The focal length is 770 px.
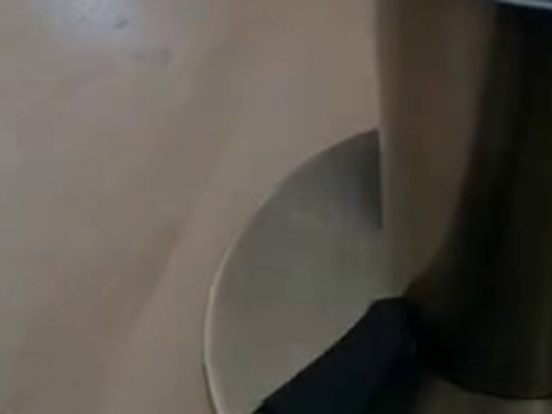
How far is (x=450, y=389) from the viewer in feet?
0.34

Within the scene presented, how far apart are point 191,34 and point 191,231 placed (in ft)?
0.24

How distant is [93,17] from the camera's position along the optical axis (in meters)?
0.22

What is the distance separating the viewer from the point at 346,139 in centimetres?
17.4

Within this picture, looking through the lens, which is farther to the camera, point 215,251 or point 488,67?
point 215,251

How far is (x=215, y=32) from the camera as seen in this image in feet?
0.70

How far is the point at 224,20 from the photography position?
21.6 cm

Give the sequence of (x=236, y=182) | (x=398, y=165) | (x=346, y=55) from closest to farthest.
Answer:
(x=398, y=165)
(x=236, y=182)
(x=346, y=55)

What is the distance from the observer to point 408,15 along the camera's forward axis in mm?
70

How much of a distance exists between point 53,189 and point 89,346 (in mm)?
44

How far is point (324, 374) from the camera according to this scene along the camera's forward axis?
0.268 feet

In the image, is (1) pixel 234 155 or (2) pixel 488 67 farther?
(1) pixel 234 155

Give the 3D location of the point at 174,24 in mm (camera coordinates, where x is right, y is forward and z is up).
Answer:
(-26, 218, 49)

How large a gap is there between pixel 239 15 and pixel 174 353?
11.2 centimetres

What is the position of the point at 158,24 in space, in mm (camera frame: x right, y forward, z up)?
(-30, 219, 49)

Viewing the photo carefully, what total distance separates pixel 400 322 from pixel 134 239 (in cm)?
7.6

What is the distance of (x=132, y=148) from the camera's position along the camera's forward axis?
0.18m

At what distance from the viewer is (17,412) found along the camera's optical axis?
13.4cm

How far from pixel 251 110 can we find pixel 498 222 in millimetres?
112

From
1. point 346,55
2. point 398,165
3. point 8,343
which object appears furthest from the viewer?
point 346,55

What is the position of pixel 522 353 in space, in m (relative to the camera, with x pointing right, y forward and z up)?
(0.030, 0.092, -0.018)
